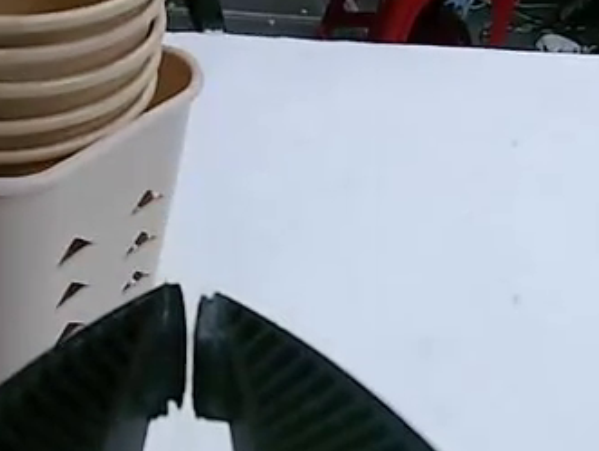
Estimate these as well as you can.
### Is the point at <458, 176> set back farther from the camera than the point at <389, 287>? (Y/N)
Y

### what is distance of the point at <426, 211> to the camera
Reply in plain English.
Around 0.409 meters.

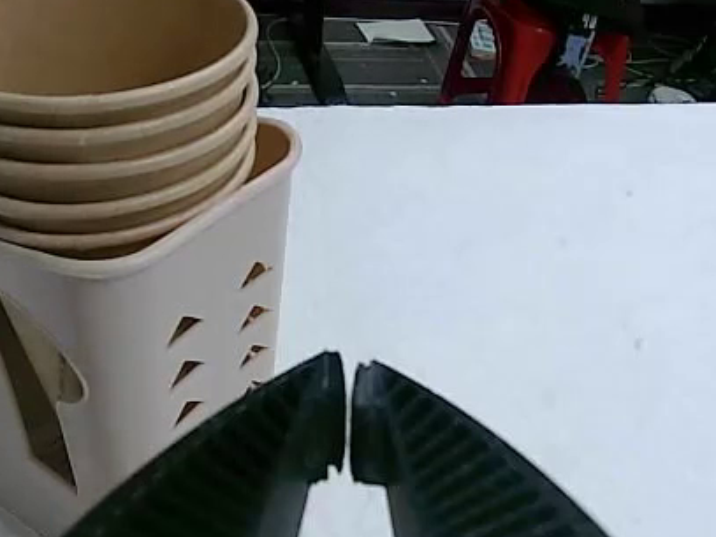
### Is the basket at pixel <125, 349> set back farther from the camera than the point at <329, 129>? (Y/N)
N

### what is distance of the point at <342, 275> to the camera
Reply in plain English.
Around 0.384 meters.

